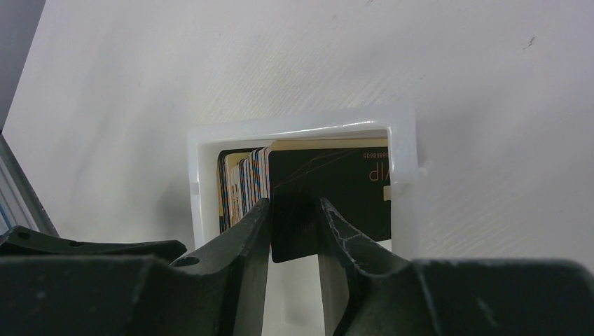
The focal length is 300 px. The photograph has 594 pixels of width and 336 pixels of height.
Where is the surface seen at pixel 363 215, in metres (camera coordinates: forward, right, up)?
(0.154, 0.035, -0.024)

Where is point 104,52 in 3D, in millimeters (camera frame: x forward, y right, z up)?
(322, -205, 125)

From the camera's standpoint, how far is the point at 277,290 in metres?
0.244

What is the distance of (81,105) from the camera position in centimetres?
35.0

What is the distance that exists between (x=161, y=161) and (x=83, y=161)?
0.138m

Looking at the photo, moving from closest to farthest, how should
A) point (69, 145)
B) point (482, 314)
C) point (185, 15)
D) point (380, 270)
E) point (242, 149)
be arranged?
point (482, 314), point (380, 270), point (242, 149), point (185, 15), point (69, 145)

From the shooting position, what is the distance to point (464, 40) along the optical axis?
0.170 meters

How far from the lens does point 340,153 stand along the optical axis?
0.148 meters

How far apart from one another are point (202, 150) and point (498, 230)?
173 mm

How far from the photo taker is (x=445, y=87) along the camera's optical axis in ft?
0.579

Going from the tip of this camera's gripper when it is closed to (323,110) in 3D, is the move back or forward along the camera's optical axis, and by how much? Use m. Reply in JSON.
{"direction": "forward", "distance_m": 0.063}

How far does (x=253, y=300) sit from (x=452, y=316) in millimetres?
69

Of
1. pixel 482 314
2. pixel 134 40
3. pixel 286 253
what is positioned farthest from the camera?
pixel 134 40

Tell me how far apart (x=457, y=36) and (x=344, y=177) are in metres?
0.107

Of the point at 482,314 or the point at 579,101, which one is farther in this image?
the point at 579,101

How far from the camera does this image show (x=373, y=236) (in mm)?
156

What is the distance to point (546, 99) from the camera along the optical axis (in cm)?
15.5

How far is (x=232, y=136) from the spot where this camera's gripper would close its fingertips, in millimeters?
47

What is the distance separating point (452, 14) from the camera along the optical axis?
17.1cm

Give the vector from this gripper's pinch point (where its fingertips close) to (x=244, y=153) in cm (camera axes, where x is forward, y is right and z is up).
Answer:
(1.6, -2.6, 2.5)

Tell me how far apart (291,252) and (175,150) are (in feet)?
0.628

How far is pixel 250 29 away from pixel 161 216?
7.72 inches

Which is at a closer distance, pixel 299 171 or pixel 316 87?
pixel 299 171

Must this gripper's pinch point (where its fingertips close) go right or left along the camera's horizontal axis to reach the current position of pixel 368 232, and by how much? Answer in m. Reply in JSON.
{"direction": "right", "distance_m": 0.039}

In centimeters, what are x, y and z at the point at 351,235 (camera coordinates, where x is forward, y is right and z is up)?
(9.6, 1.8, -2.1)

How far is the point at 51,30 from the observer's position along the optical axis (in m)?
0.365

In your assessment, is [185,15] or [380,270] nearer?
[380,270]
